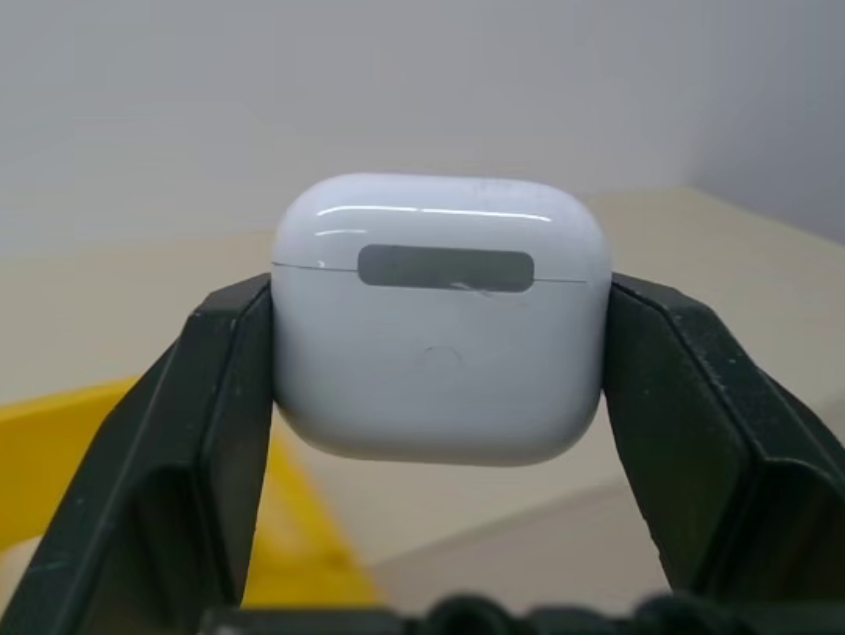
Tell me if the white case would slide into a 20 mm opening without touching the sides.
No.
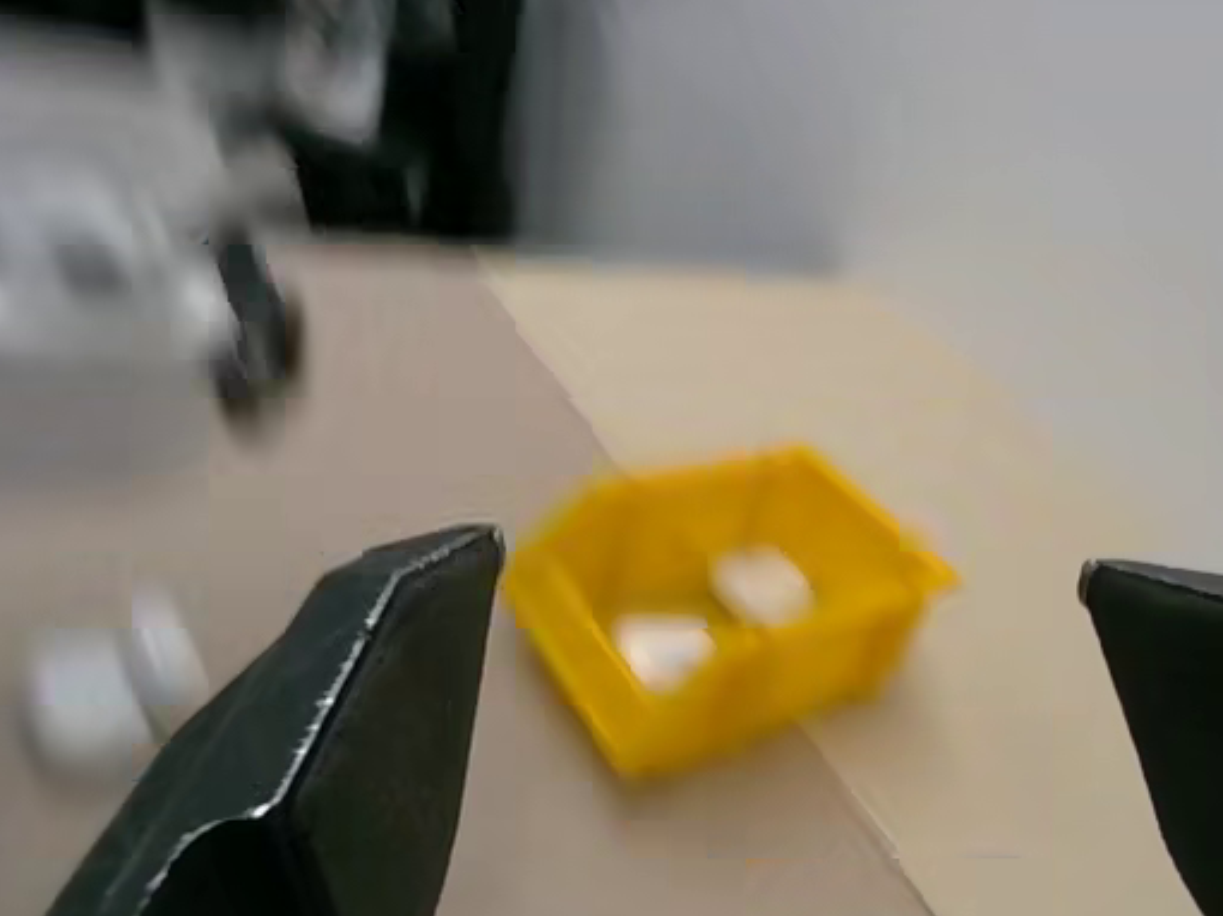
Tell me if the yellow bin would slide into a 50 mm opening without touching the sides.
No.
